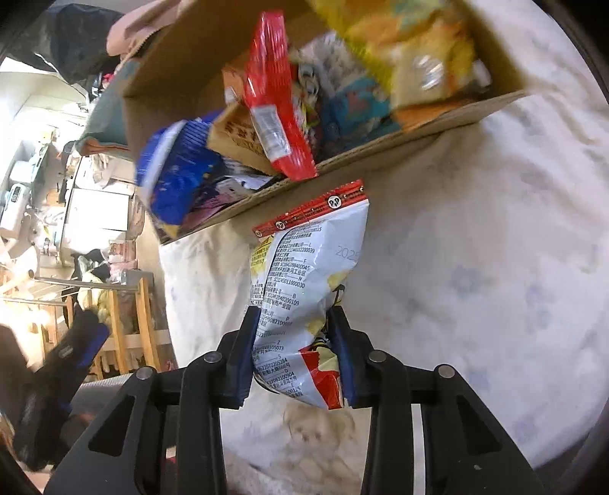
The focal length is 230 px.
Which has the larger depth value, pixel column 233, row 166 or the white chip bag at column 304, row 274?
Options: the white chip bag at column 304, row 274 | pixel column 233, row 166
pixel column 233, row 166
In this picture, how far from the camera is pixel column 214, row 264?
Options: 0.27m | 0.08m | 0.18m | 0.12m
0.27m
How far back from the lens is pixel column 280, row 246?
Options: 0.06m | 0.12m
0.12m
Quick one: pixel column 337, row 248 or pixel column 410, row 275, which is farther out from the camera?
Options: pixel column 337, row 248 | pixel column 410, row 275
pixel column 410, row 275
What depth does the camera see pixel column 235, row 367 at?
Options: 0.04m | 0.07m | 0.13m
0.07m
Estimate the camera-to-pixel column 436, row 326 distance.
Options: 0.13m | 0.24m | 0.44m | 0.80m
0.13m
